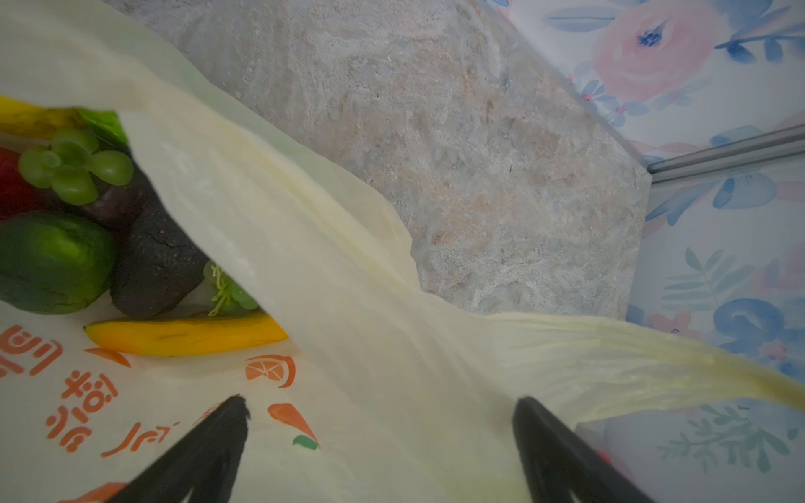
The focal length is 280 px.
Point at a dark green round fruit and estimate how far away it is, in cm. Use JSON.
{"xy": [57, 250], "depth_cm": 15.1}
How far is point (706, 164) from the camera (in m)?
0.476
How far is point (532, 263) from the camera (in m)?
0.390
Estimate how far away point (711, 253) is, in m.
0.451
